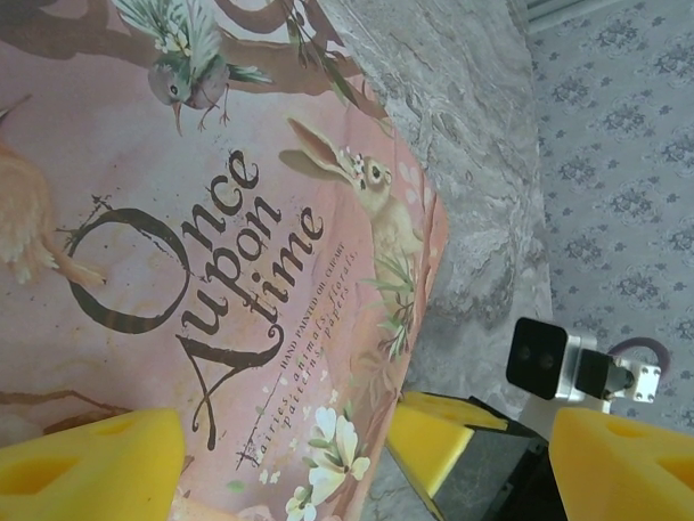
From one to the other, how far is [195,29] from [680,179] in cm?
65.3

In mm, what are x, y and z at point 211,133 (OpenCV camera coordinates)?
(-35, -33, 117)

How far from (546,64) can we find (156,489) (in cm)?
75.1

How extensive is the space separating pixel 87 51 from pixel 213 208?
0.04 metres

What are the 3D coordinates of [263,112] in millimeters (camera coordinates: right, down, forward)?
(-24, -43, 131)

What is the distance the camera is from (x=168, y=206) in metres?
0.10

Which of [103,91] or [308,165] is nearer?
[103,91]

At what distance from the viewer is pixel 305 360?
0.445 feet

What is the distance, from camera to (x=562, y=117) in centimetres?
65.2

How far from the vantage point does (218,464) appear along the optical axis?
0.11 metres

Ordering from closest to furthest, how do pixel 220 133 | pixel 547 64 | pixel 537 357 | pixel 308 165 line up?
1. pixel 220 133
2. pixel 308 165
3. pixel 537 357
4. pixel 547 64

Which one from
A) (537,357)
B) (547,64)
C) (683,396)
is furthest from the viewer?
(547,64)

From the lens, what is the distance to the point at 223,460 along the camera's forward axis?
0.11 metres

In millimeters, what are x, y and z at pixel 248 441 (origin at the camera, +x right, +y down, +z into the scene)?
(-26, 48, 118)

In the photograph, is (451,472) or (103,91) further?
(451,472)

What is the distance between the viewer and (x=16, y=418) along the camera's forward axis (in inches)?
3.20

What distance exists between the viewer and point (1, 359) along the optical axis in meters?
0.08

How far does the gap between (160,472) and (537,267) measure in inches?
21.95

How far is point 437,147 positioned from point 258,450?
12.58 inches

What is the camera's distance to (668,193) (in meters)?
0.57

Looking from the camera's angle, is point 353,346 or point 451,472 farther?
point 451,472

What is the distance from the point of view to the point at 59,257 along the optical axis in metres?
0.09

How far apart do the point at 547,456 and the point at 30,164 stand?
0.23 meters
